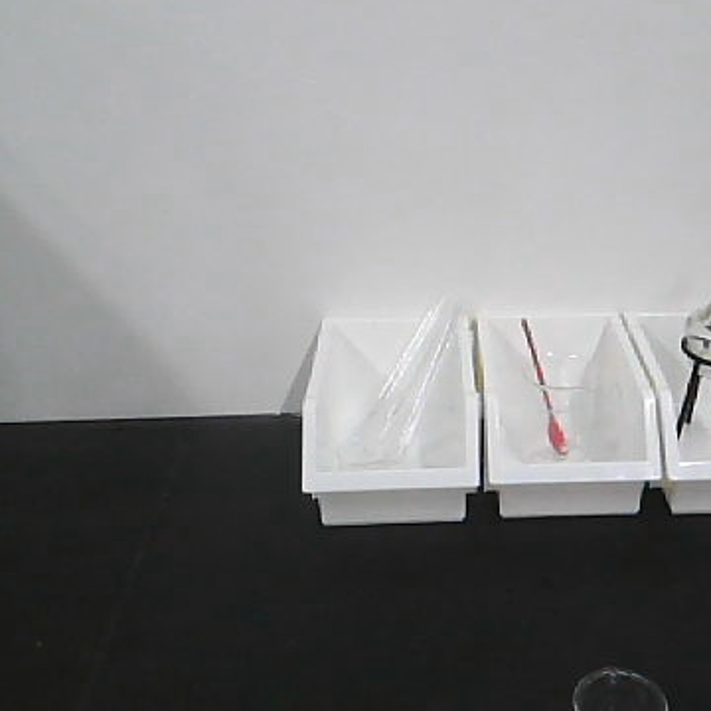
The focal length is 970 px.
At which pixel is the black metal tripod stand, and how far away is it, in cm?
(688, 403), 105.6 cm
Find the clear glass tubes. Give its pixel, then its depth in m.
(399, 378), 1.027 m
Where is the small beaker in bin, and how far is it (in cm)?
(559, 409), 101.2 cm
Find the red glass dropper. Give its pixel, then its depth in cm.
(555, 429), 98.8 cm
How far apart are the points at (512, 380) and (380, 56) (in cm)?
36.3
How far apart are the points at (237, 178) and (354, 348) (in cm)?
21.0
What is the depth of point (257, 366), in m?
1.042
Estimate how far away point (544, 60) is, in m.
0.933
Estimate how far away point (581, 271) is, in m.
1.023
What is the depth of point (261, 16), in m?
0.903
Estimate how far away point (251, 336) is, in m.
1.028
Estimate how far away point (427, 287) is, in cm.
101.8
